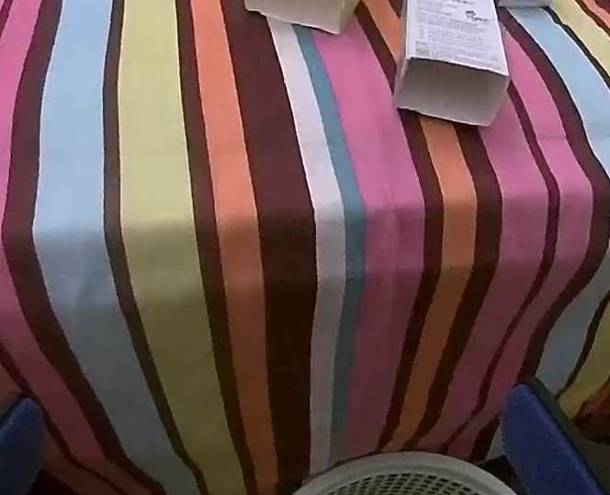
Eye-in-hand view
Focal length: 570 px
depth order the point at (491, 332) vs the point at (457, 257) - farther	the point at (491, 332)
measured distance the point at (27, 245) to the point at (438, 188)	18 cm
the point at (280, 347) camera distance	27 cm
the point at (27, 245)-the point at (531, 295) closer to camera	the point at (27, 245)
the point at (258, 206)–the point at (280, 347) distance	8 cm
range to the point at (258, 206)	23 cm
